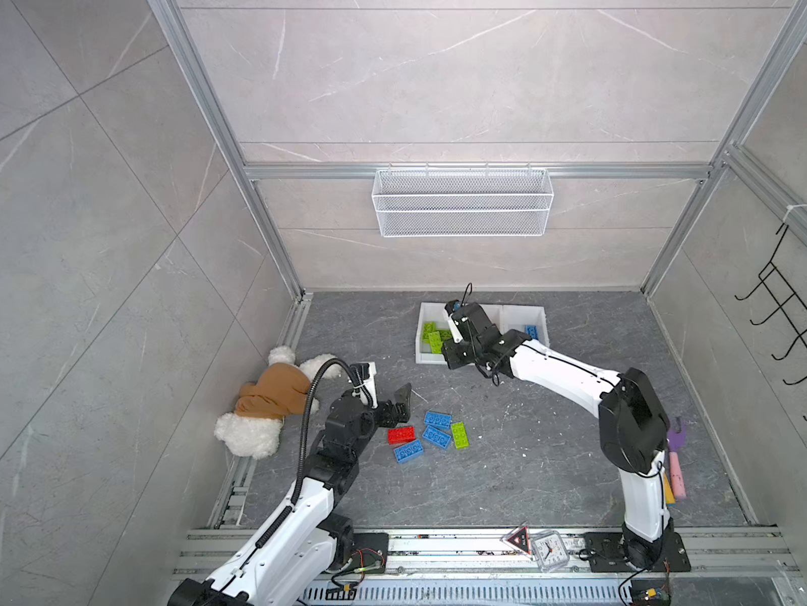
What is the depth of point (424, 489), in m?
0.834
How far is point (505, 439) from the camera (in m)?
0.911
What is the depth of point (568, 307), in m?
1.193
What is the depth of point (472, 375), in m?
1.028
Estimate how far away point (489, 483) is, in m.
0.841
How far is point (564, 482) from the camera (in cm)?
84.8
